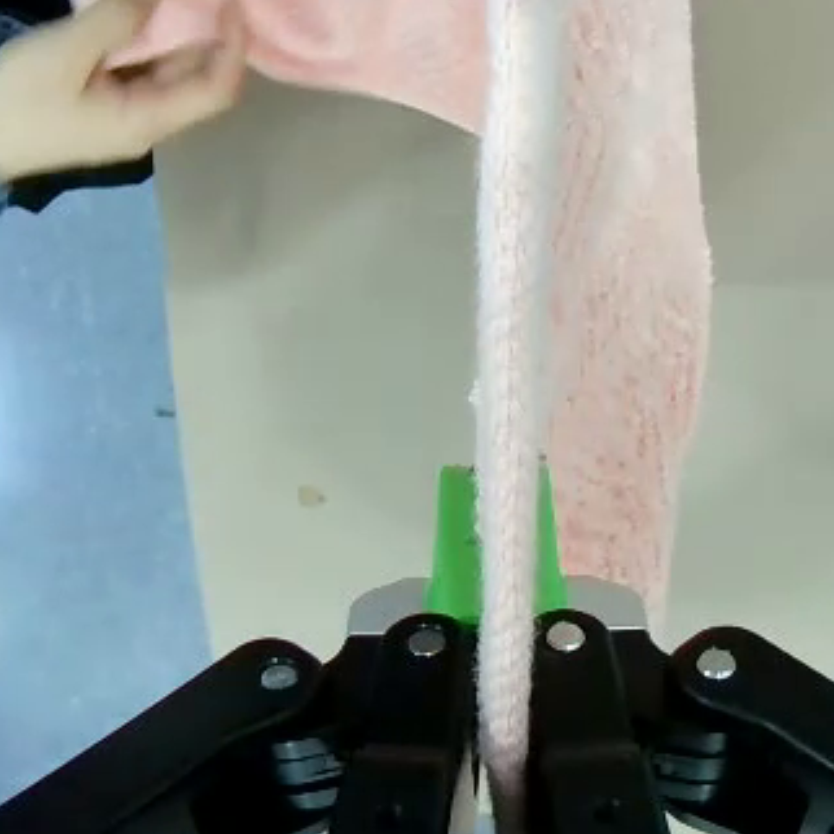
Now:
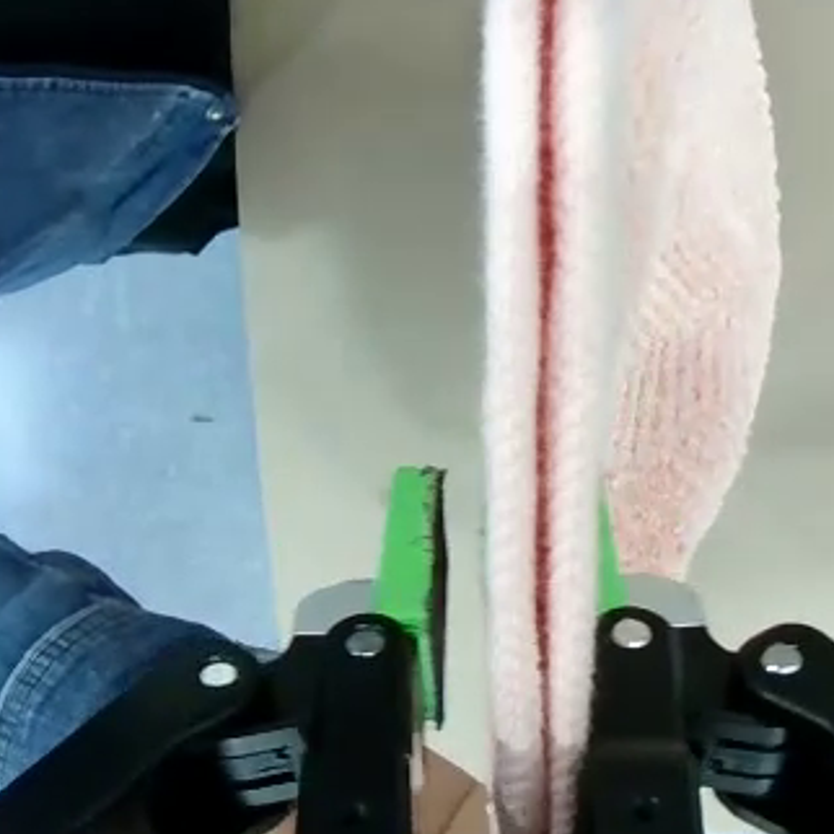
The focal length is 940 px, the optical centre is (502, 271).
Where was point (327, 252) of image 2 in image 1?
[249, 250]
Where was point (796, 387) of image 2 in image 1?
[718, 388]
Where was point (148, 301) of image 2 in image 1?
[113, 297]
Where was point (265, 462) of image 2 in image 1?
[194, 459]
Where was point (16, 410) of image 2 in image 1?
out of view
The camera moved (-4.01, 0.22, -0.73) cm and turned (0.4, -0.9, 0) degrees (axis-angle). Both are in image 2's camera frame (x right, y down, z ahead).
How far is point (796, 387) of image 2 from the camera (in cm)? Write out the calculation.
Match in image 1: (718, 388)
Lens distortion: too large to triangulate
Depth by eye ≈ 52.5 cm
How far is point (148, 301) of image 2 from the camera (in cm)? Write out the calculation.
Match in image 1: (113, 297)
Lens distortion: too large to triangulate
Depth by eye ≈ 172.4 cm
